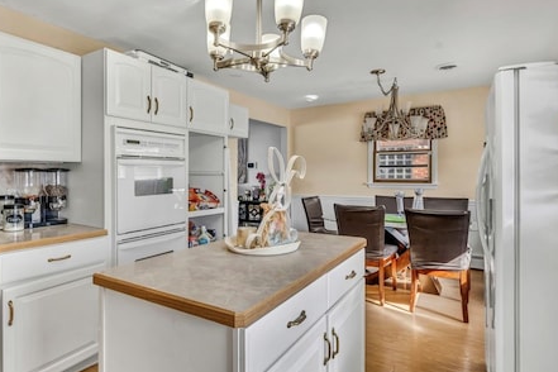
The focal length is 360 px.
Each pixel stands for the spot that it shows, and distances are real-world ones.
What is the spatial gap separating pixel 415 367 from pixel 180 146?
7.51 feet

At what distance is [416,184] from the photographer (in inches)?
203

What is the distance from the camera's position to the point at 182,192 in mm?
2905

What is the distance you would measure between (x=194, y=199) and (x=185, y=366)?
2421mm

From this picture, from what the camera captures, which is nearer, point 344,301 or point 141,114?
point 344,301

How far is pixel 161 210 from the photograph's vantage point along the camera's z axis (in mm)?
2689

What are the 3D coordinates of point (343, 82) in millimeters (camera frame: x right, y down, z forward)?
(760, -1258, 4400)

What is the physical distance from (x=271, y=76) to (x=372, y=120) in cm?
193

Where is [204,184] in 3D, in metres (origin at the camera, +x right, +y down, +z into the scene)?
(-0.79, -0.02, 3.65)

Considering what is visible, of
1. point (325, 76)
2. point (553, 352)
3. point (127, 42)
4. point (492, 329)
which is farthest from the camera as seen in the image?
point (325, 76)

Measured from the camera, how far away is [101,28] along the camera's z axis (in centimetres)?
258

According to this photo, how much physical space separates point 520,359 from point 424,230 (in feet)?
5.18

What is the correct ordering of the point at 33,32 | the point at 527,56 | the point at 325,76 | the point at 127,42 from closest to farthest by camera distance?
the point at 33,32
the point at 127,42
the point at 527,56
the point at 325,76

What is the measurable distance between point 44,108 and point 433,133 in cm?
453

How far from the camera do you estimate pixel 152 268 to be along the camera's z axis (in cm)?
132

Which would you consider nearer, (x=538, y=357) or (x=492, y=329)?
(x=538, y=357)

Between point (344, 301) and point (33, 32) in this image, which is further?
point (33, 32)

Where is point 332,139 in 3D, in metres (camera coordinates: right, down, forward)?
(0.81, -0.74, 5.73)

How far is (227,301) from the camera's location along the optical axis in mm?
1026

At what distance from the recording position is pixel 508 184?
5.26ft

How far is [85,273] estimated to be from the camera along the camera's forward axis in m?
2.13

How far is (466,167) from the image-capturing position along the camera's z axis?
491 cm

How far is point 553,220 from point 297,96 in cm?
388
